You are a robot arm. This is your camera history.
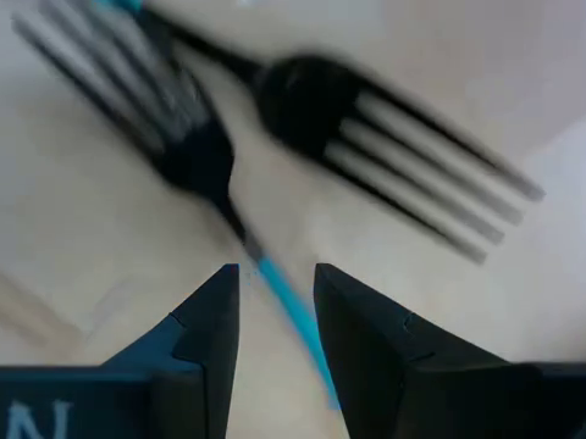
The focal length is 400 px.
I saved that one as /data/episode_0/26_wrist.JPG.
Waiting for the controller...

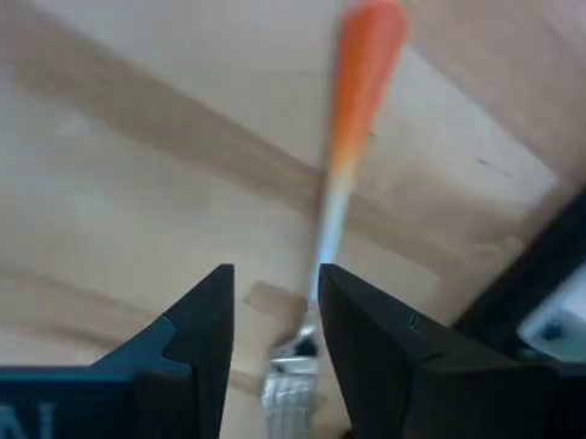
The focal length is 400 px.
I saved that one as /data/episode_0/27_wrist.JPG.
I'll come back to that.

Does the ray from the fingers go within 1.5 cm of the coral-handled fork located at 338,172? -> No.
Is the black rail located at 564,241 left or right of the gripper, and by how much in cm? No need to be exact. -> 11 cm to the right.
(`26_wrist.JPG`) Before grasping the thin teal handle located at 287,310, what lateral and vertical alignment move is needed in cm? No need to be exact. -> 0 cm to the right, 2 cm down.
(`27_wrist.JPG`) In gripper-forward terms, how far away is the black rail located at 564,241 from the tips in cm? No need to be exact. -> Approximately 5 cm.
